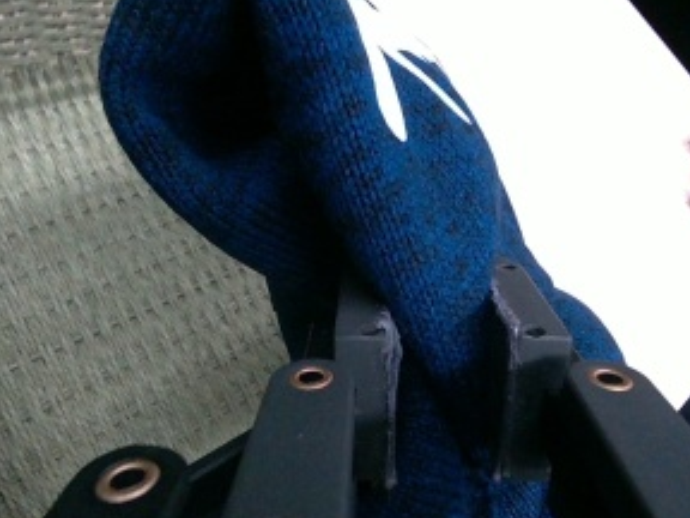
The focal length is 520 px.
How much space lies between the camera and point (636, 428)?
0.060 m

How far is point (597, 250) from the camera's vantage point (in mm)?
467

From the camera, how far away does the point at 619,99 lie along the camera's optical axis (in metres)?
0.567

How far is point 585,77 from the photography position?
1.848 feet

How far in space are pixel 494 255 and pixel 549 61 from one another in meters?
0.535

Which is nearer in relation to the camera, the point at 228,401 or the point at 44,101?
the point at 228,401

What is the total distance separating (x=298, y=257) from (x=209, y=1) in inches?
1.87

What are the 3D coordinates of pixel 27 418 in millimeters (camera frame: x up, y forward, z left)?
(-85, 286, 168)

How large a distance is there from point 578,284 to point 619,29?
1.256 feet

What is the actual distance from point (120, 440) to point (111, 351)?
0.051 metres

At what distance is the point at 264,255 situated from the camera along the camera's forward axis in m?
0.102

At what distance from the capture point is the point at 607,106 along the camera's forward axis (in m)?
0.556

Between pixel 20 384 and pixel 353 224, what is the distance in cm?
27.9

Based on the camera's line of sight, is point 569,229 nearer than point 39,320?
No

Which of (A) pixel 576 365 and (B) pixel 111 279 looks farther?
(B) pixel 111 279

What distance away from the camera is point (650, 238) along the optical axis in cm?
49.6

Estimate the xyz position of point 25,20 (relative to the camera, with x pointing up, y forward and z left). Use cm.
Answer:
(14.9, 33.7, 19.9)

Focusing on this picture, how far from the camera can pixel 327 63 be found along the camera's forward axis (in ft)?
0.278

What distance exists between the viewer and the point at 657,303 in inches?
18.31

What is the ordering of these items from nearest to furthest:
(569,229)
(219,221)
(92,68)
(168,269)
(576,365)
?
(576,365) < (219,221) < (168,269) < (92,68) < (569,229)

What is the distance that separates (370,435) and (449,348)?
19mm

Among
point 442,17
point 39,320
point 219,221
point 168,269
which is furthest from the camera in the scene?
point 442,17

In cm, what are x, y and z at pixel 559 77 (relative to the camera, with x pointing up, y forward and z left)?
(19.7, 54.8, -23.3)
